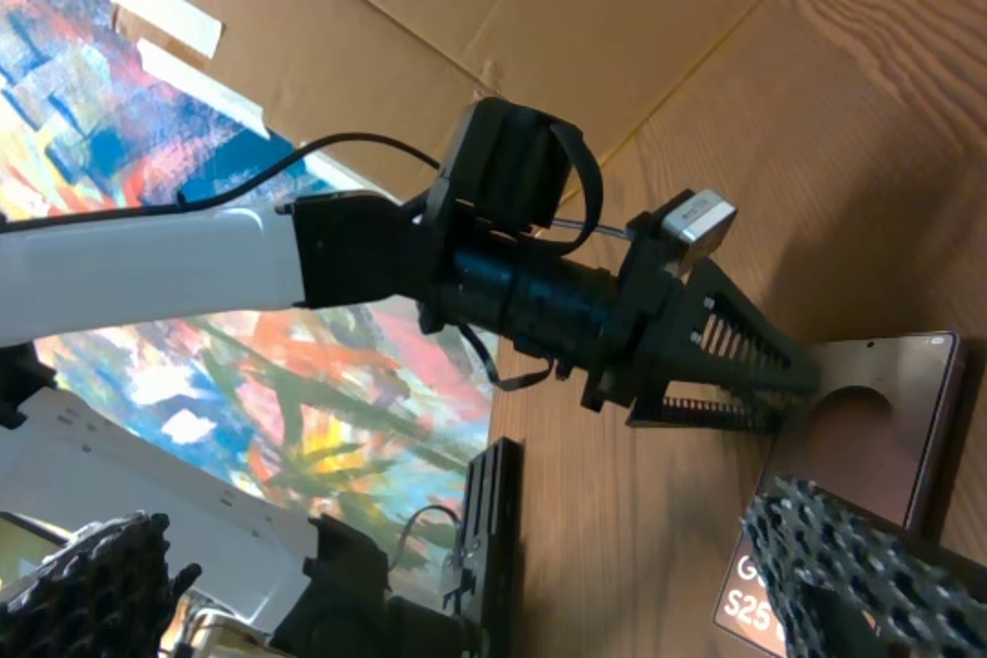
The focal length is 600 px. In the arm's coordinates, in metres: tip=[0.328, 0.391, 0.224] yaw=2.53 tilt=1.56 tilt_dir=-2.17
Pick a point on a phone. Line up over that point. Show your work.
Phone: at (865, 435)
Spot straight below the gripper: below the picture
Offset right in the picture ≈ 0.045 m
Offset up in the picture ≈ 0.161 m
Picture right, in the arm's axes = (cos(yaw), sin(yaw)) = (cos(2.53), sin(2.53)) = (-0.819, 0.574)
Picture up, in the arm's axes = (-sin(yaw), cos(yaw)) = (-0.574, -0.819)
Move = offset right × picture right + offset up × picture up = 0.045 × (-0.819, 0.574) + 0.161 × (-0.574, -0.819) = (-0.129, -0.106) m
New position = tip + move = (0.328, 0.391) + (-0.129, -0.106) = (0.199, 0.285) m
Distance to move = √((-0.129)² + (-0.106)²) = 0.167 m
Lined up already (within 0.02 m)? 0.167 ≥ 0.02, so no
